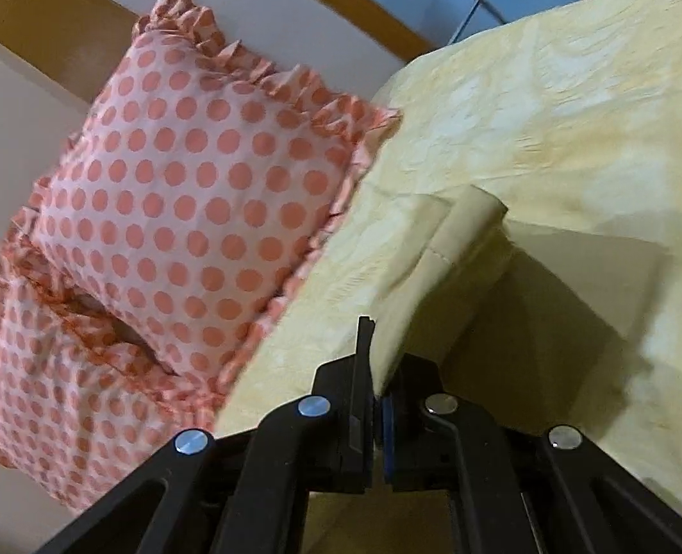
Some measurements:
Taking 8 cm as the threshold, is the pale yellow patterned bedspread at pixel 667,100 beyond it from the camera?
yes
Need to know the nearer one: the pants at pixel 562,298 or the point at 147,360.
pants at pixel 562,298
